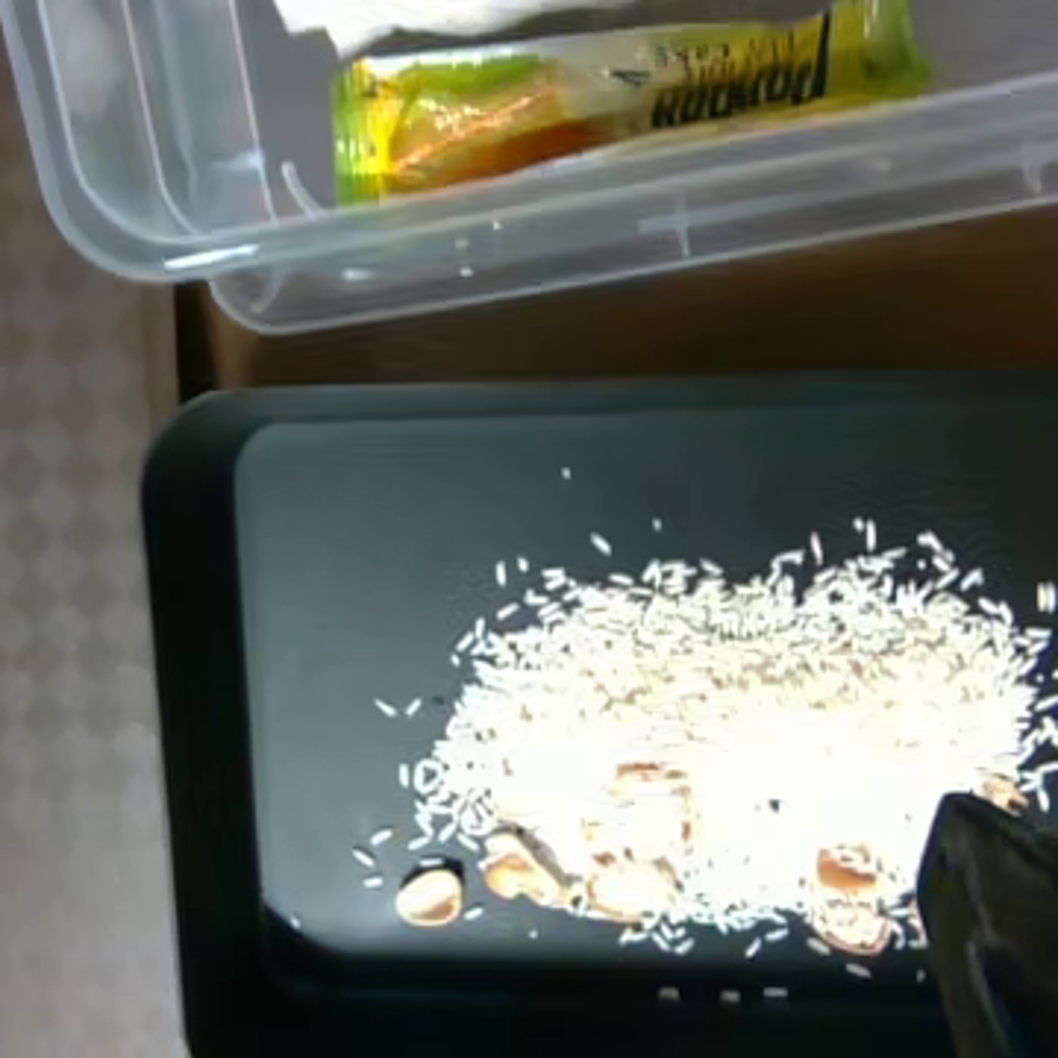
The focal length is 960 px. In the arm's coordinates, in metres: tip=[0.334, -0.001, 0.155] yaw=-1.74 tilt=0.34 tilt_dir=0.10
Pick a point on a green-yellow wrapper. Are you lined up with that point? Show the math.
Green-yellow wrapper: pixel (624, 72)
Going straight down, the gripper lands at: (496, 593)
Gap right in the picture: about 0.027 m
Gap up in the picture: about 0.124 m
Picture right, in the arm's axes = (cos(yaw), sin(yaw)) = (cos(-1.74), sin(-1.74)) = (-0.168, -0.986)
Picture up, in the arm's axes = (-sin(yaw), cos(yaw)) = (0.986, -0.168)
Move = gap right * picture right + gap up * picture up = 0.027 * (-0.168, -0.986) + 0.124 * (0.986, -0.168) = (0.118, -0.047) m
New position = tip + move = (0.334, -0.001) + (0.118, -0.047) = (0.452, -0.048) m
Length of the move = sqrt(0.118^2 + (-0.047)^2) = 0.127 m
Lined up (within 0.02 m)? 0.127 >= 0.02, so no
